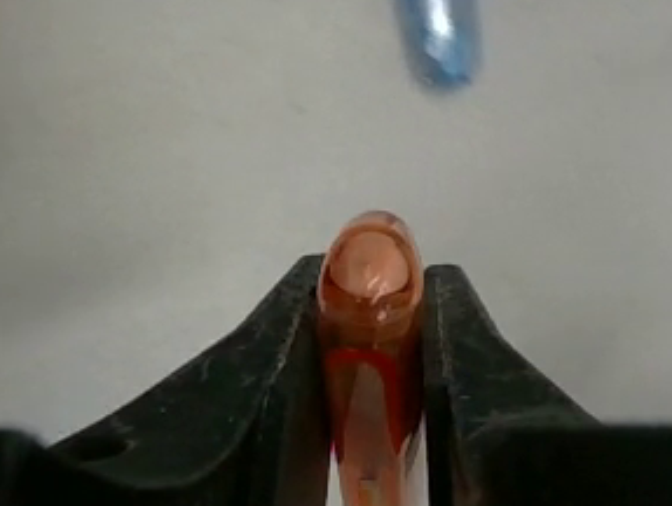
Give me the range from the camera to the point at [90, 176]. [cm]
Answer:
Around 28.2 cm.
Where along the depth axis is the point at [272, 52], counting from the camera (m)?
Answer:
0.296 m or so.
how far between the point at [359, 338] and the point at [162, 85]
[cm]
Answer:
Roughly 19.2 cm in a straight line.
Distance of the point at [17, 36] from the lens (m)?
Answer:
I'd say 0.272 m.
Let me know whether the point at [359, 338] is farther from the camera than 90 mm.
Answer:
yes
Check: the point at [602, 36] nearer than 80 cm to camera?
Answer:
yes
